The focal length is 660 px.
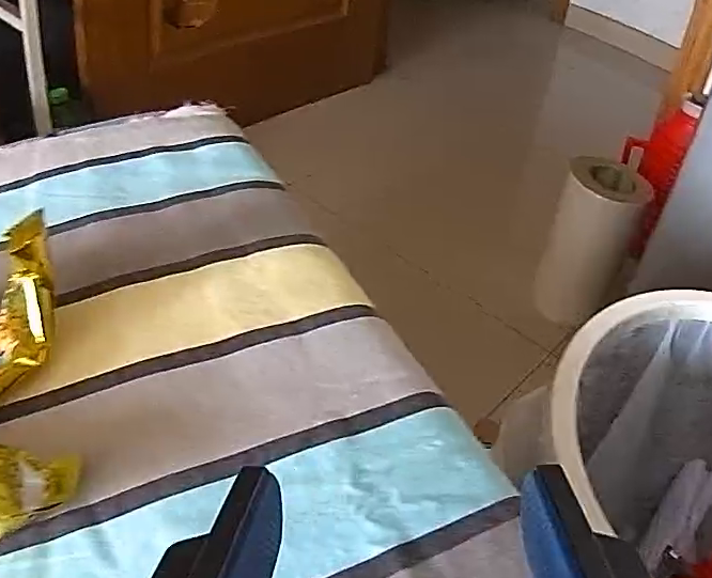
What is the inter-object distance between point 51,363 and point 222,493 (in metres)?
0.088

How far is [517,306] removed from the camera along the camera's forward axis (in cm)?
106.1

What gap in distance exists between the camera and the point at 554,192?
1.345 m

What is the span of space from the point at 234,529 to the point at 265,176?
0.865 ft

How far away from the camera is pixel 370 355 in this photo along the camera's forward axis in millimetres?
250

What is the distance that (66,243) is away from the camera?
284 millimetres

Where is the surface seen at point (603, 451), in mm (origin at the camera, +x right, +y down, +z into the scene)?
(161, 106, 400)

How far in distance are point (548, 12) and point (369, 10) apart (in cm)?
130.2

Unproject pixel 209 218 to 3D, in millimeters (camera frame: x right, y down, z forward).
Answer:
(-70, -33, 305)

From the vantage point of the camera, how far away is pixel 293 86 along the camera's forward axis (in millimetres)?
1432

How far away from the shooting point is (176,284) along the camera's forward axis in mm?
269

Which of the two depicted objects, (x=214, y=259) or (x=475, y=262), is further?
(x=475, y=262)

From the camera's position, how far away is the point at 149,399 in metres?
0.223

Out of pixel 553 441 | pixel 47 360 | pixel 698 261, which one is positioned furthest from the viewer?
pixel 698 261

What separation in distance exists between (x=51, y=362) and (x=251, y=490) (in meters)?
0.156

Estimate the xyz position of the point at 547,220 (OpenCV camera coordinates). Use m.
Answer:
(0.379, -0.138, 1.264)

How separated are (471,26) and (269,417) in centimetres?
216.9

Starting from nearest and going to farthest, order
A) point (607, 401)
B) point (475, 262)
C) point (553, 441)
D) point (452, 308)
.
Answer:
1. point (553, 441)
2. point (607, 401)
3. point (452, 308)
4. point (475, 262)

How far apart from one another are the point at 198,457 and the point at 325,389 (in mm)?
53

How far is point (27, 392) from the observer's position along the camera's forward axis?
0.718ft

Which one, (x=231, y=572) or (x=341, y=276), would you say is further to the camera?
(x=341, y=276)

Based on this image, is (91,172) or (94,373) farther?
(91,172)

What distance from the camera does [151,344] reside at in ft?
0.796
